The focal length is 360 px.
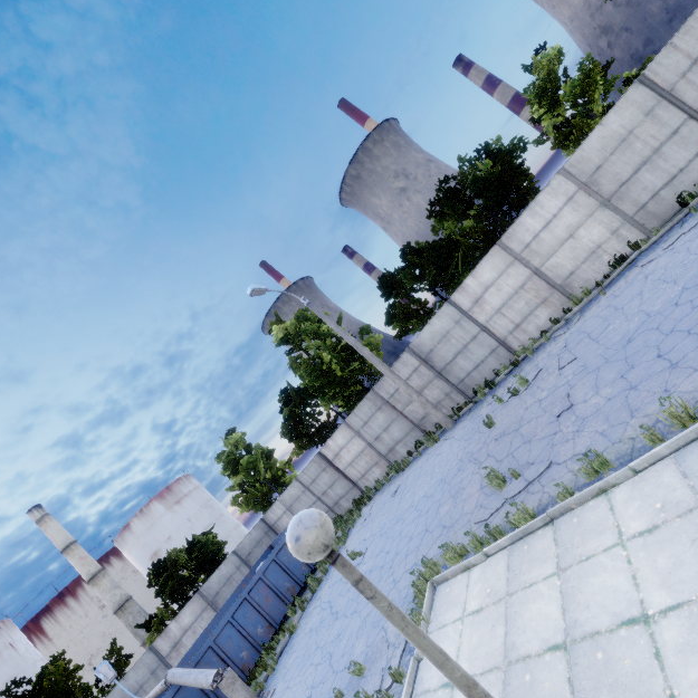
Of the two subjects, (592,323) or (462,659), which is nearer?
(462,659)

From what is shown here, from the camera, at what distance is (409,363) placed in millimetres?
16598

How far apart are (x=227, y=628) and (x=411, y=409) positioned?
11.7 m

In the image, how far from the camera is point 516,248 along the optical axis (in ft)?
44.4

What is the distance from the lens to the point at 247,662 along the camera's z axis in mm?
13415

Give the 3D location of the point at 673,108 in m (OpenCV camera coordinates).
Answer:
(9.65, -7.13, 10.65)

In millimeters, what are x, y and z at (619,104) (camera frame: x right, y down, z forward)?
(8338, -7537, 11057)

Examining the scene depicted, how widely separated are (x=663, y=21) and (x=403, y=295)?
80579 millimetres

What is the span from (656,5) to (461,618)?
3701 inches

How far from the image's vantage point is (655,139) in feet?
36.1

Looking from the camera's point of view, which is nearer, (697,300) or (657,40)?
(697,300)

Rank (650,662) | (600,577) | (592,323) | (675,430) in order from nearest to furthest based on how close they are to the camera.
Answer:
(650,662) < (600,577) < (675,430) < (592,323)

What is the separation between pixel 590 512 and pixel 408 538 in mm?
6404

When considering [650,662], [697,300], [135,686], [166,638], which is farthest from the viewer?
[166,638]

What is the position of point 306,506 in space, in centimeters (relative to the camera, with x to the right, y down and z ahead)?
(-270, 1007, 2279)

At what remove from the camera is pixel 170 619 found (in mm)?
22297

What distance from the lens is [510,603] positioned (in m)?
5.35

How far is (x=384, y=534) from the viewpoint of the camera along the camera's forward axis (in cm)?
1271

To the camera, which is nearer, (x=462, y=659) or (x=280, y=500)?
(x=462, y=659)

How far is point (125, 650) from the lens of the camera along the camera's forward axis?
64.7m

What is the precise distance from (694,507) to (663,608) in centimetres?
121

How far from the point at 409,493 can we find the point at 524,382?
20.0ft

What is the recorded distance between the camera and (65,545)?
42110 mm
